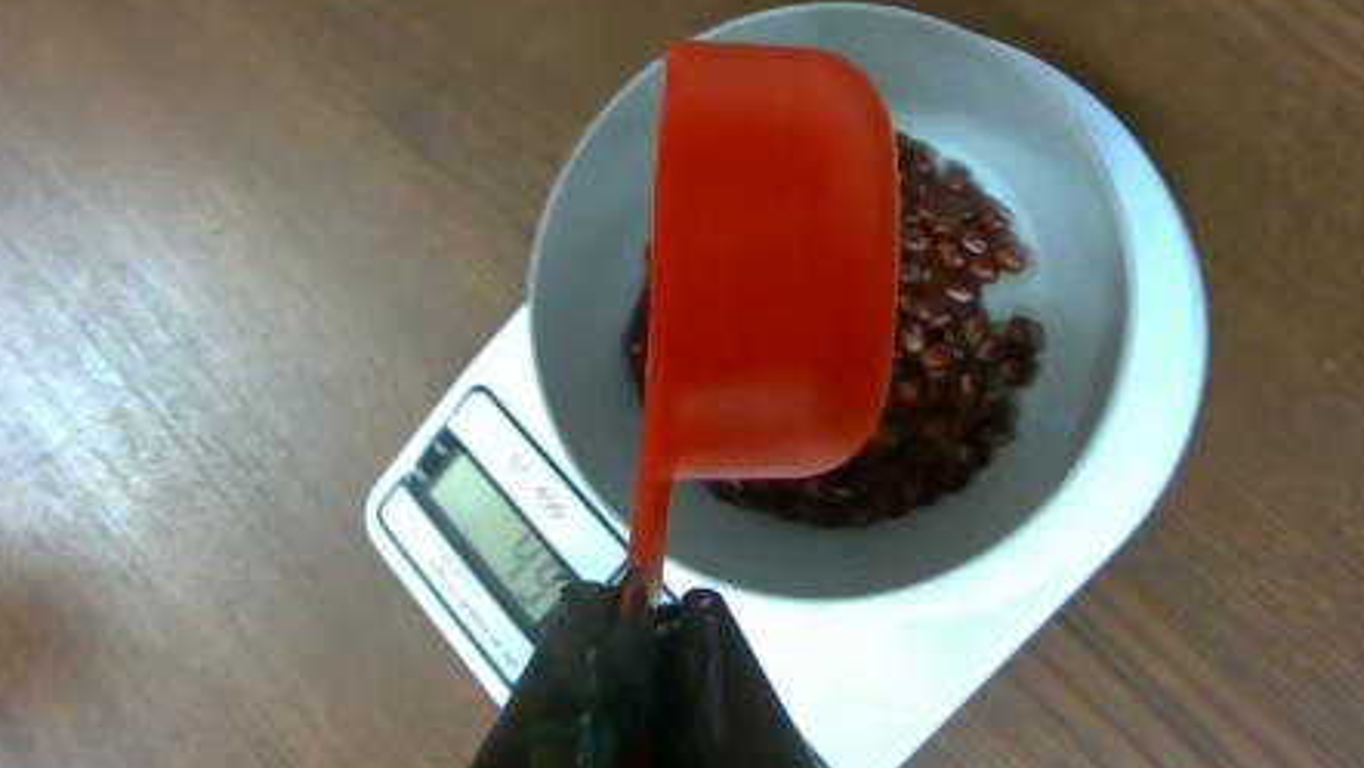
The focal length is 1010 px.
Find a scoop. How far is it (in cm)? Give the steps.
Position in the image: (776, 143)
Opposite edges: (649, 318), (892, 335)
Apparent span = √((892 − 649)² + (335 − 318)²) = 244 px
Actual span ≈ 2.5 cm
Depth = focal length × actual span ÷ apparent span = 1010 × 2.5 ÷ 244 = 10.3 cm
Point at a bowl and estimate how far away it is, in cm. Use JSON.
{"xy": [973, 547], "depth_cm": 18.5}
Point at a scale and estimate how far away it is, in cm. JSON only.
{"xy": [489, 522], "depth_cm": 28.4}
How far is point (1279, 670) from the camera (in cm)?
23.3
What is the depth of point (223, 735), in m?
0.321
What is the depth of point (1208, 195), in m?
0.257
